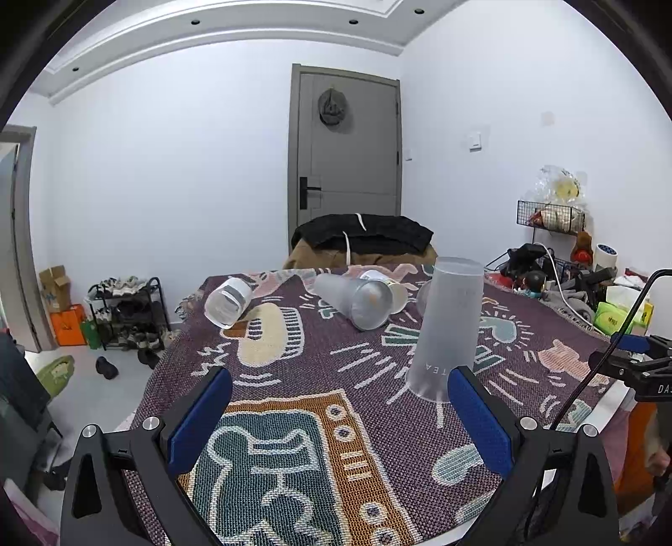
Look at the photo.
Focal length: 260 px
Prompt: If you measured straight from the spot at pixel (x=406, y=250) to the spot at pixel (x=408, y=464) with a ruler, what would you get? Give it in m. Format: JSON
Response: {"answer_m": 0.75}

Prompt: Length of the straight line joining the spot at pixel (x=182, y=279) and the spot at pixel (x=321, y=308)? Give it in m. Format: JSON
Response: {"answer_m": 1.59}

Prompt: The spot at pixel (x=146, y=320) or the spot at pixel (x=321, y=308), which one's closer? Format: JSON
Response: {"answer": "spot at pixel (x=321, y=308)"}

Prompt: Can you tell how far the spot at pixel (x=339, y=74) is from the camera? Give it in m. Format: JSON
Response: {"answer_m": 1.44}

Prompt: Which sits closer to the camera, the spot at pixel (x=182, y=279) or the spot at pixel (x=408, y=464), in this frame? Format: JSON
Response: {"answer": "spot at pixel (x=408, y=464)"}

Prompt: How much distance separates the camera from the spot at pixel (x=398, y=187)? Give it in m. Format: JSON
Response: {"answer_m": 1.89}

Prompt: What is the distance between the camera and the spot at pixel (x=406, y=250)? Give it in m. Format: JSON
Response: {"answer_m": 0.85}

